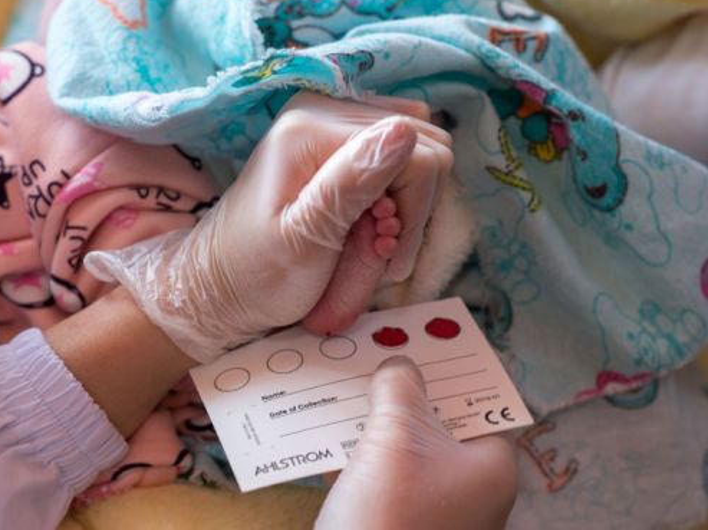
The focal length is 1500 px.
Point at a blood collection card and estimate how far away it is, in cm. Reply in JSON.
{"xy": [329, 389], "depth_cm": 58.3}
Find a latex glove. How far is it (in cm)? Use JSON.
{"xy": [283, 223], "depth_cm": 55.8}
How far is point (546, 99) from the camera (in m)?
0.623
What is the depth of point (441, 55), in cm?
60.9
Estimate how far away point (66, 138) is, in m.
0.623
